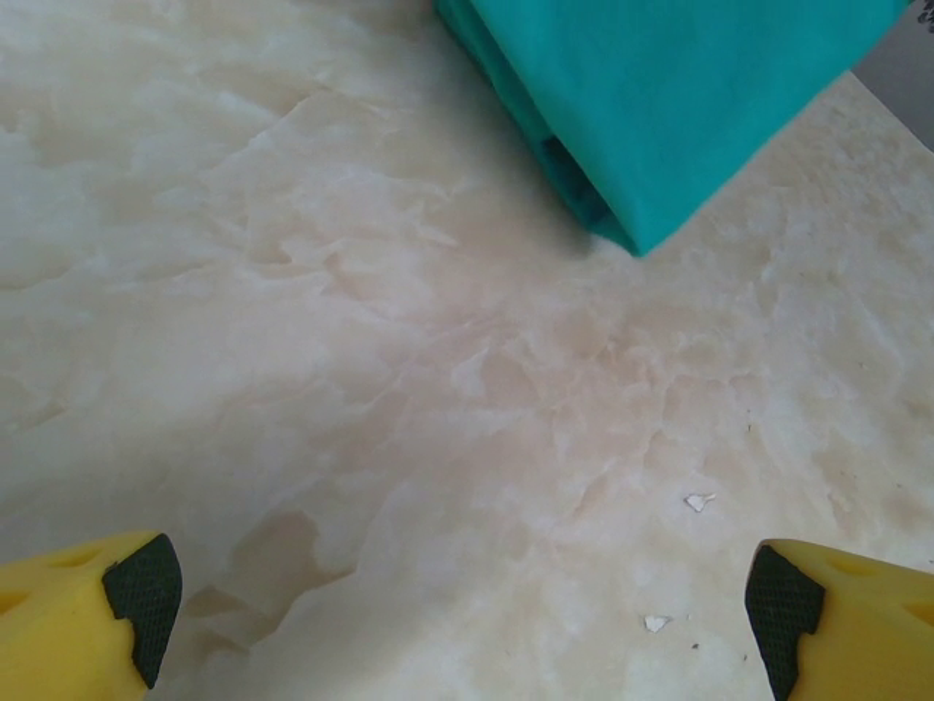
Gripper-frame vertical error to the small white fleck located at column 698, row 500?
7.7 cm down.
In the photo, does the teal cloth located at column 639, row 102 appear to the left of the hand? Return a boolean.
False
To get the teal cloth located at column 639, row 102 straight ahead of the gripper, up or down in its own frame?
Up.
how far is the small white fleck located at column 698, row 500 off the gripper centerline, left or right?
9.2 cm to the right.
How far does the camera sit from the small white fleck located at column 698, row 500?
Approximately 22.3 cm.
